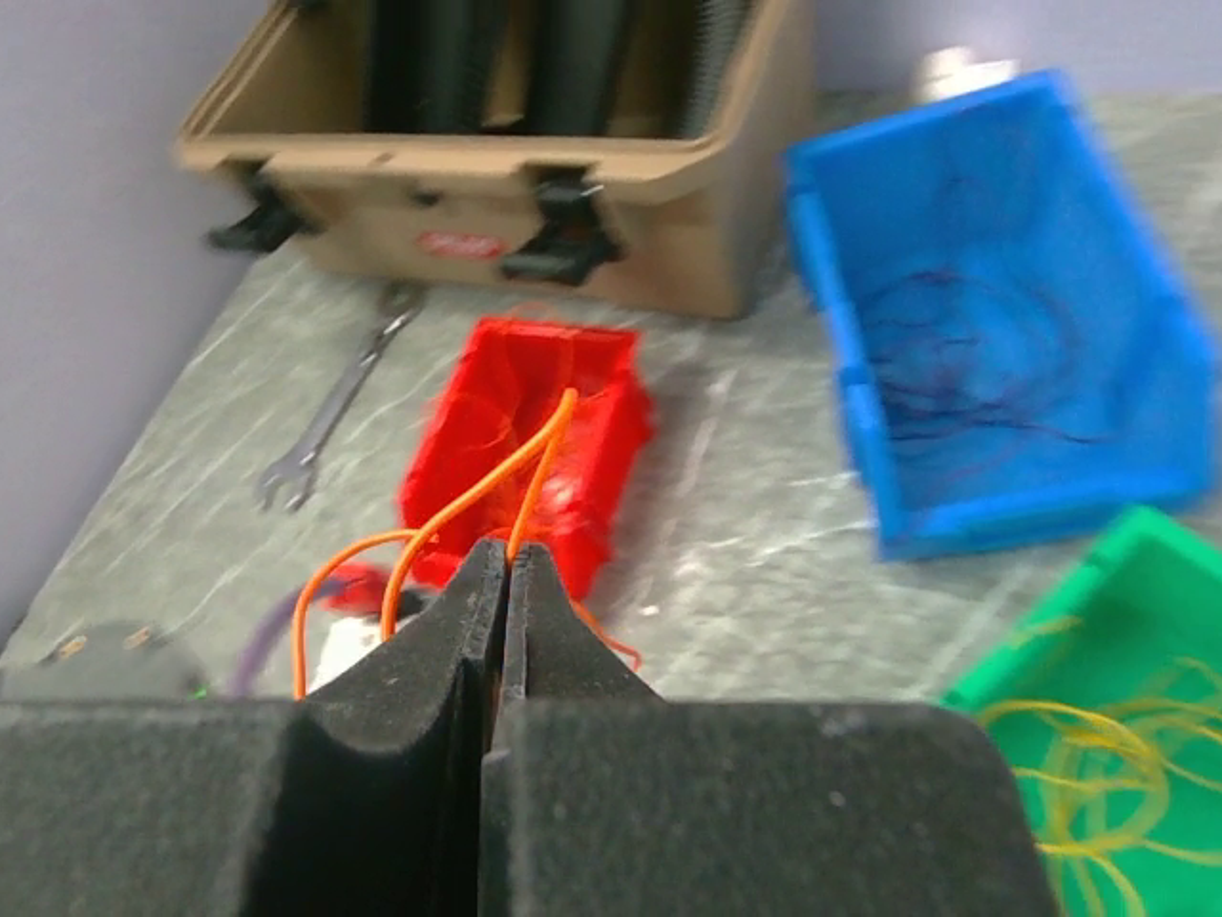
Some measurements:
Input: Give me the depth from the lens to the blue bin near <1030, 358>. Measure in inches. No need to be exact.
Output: approx. 19 in
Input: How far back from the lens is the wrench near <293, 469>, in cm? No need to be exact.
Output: approx. 67 cm
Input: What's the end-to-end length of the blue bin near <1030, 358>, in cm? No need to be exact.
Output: approx. 25 cm
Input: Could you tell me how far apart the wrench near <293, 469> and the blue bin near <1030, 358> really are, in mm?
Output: approx. 527 mm
